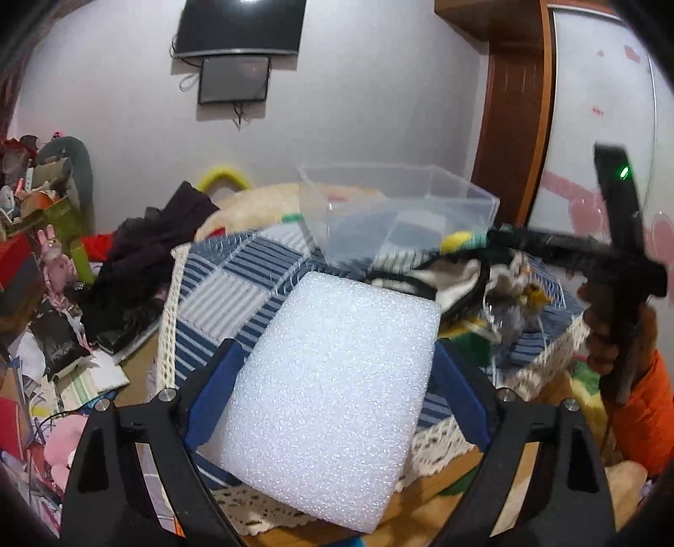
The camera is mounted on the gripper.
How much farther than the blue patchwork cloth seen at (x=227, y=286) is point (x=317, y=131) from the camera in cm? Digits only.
122.0
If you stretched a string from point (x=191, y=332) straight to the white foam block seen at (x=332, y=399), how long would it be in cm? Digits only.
16.3
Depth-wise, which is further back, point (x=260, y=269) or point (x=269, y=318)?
point (x=260, y=269)
